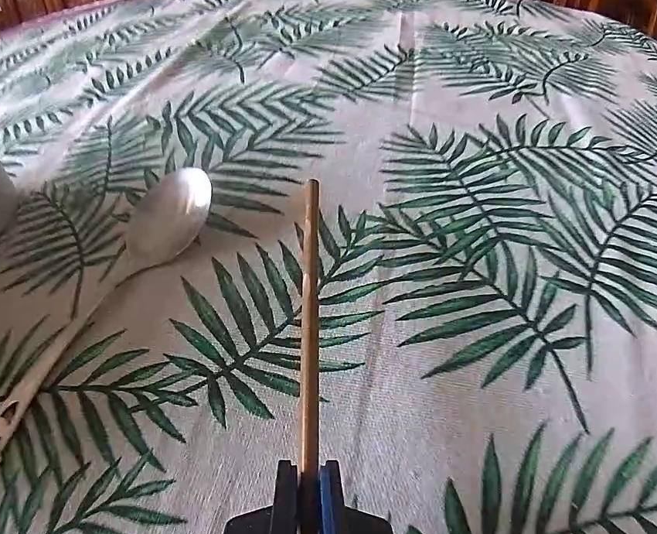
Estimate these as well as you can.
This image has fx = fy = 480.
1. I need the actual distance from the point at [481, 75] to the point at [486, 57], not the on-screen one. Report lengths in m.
Around 0.041 metres.
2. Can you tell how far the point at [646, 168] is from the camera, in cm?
Around 24.6 centimetres.
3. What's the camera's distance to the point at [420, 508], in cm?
Around 12.7 centimetres.
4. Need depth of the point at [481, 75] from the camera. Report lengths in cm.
Around 31.8 centimetres.
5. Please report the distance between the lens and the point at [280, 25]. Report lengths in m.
Around 0.405 metres.
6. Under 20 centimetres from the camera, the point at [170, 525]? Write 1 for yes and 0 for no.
1
